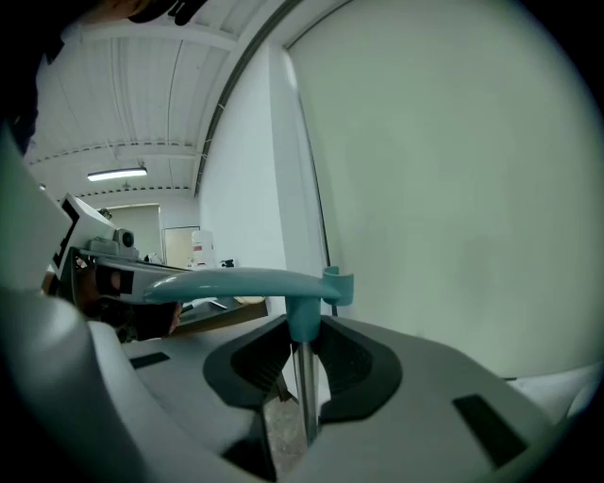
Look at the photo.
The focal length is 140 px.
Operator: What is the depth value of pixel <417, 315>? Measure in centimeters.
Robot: It's about 36.1 centimeters away.
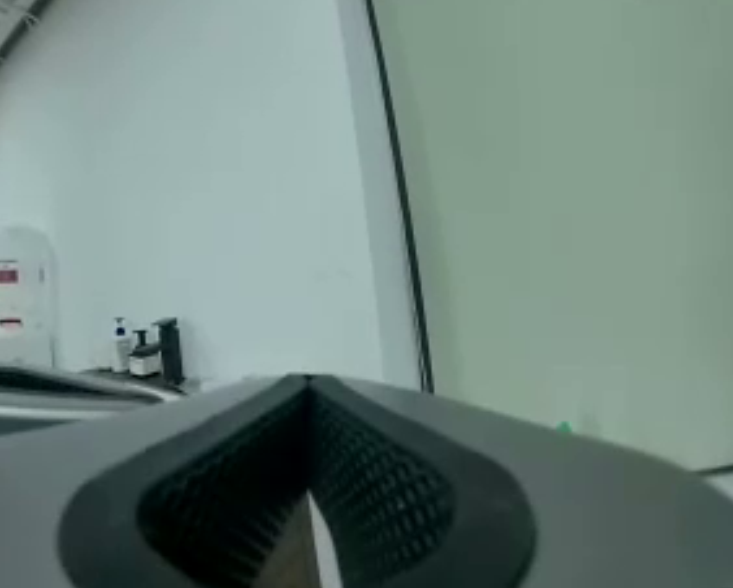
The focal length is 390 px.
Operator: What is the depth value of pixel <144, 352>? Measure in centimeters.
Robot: It's about 101.2 centimeters away.
